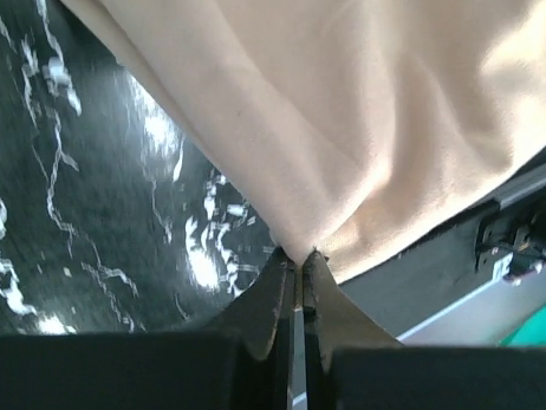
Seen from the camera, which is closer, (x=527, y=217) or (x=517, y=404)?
(x=517, y=404)

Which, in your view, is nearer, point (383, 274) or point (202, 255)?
point (202, 255)

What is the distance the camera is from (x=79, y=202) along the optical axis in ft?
0.879

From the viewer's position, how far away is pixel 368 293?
0.439 metres

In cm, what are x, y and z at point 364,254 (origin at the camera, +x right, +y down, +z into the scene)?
(3.2, 1.7, 16.1)

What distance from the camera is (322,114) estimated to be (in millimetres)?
176

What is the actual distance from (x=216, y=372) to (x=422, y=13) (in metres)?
0.205

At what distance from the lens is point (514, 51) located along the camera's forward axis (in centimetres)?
18.5

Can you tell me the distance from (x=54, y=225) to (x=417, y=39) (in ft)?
0.710

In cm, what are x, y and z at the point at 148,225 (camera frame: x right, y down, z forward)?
(-7.8, 1.2, 29.6)

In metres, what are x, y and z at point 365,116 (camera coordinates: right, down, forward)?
(0.036, -0.034, 0.175)

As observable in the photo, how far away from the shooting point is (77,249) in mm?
282

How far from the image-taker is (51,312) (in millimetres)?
294

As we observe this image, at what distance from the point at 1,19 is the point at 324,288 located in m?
0.196

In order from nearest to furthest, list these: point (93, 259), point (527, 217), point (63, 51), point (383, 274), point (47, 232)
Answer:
point (63, 51) < point (47, 232) < point (93, 259) < point (383, 274) < point (527, 217)

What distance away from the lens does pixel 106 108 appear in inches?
9.81

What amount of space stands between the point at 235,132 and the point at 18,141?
139 mm

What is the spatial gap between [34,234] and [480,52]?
0.810 ft

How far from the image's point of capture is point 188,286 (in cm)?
33.5

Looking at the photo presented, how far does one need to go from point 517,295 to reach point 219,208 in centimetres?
49.2

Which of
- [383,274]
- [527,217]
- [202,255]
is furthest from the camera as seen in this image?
[527,217]

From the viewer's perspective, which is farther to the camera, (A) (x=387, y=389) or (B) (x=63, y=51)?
(B) (x=63, y=51)

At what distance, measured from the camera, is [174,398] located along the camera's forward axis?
3.3 centimetres
